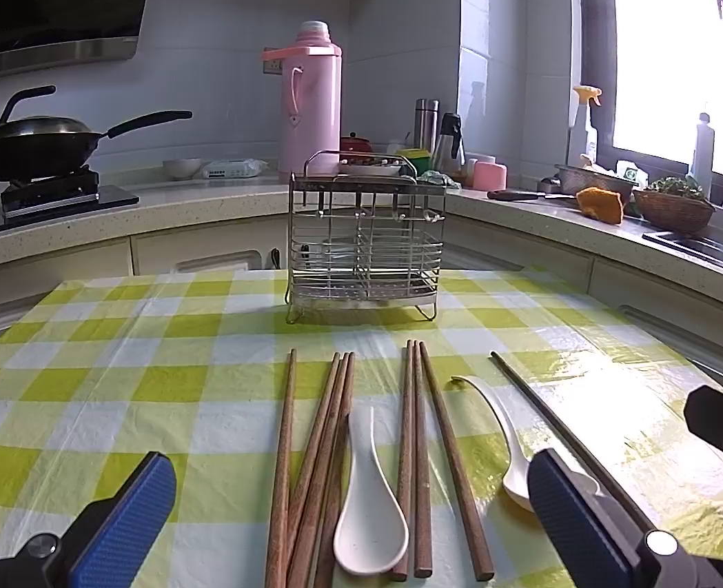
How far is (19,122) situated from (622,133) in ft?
5.405

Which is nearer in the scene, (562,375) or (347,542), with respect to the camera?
(347,542)

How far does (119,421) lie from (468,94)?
3.782 feet

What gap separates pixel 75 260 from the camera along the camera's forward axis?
0.553m

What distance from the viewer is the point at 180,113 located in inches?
29.70

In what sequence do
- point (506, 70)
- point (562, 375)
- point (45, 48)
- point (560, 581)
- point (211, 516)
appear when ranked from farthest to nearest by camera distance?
1. point (506, 70)
2. point (45, 48)
3. point (562, 375)
4. point (211, 516)
5. point (560, 581)

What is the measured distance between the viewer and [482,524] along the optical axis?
0.669 ft

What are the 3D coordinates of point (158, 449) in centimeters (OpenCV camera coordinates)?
(-13.4, 9.9, 24.3)

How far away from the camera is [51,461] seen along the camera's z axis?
0.697ft

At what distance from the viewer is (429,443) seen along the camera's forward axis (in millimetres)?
269

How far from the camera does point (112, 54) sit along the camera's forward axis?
2.861ft

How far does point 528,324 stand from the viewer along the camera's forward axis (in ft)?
1.565

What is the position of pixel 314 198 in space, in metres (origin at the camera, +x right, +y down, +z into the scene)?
(-0.045, -0.093, 0.406)

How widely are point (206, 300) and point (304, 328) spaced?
0.145m

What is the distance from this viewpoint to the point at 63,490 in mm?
192

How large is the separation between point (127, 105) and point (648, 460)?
133.7cm

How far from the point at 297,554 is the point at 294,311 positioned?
0.985 ft

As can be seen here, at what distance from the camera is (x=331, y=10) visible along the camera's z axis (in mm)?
1283

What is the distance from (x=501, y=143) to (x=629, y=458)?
1.174 metres

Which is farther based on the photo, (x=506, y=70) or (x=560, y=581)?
(x=506, y=70)

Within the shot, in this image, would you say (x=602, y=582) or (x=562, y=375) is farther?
(x=562, y=375)

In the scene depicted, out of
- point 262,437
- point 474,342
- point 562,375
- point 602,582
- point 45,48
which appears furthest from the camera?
point 45,48

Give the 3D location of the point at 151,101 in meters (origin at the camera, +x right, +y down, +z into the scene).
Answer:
(-0.599, -0.575, 1.043)
